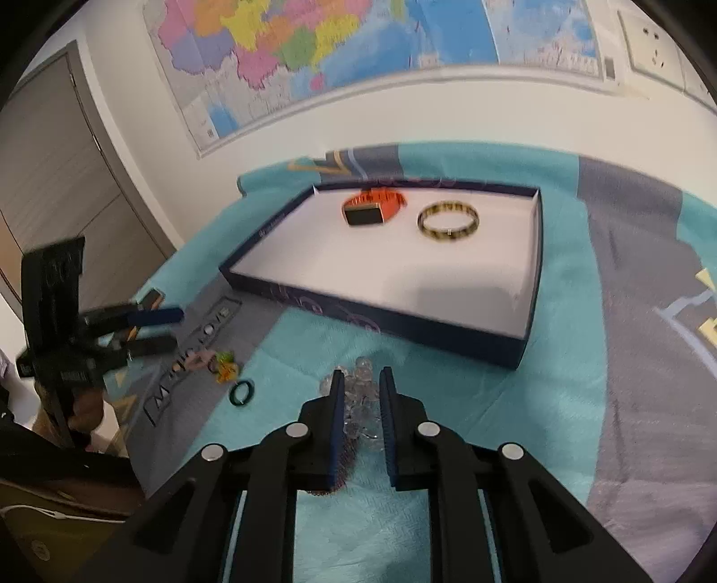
> How far is point (435, 433) from where the picture was taken?
74mm
> I need the actual distance from point (301, 242) to point (349, 338), not the on-screen one.
162mm
> Which of these two is further from the camera: point (429, 297), point (317, 472)?
point (429, 297)
> Point (432, 378) further away than point (301, 242)?
no
> How far from point (429, 297) is point (432, 378)?
66mm
> Which object lies further away from the lens, point (415, 418) or point (349, 338)?
point (349, 338)
> Can you measure point (415, 418) to point (435, 433)?
12mm
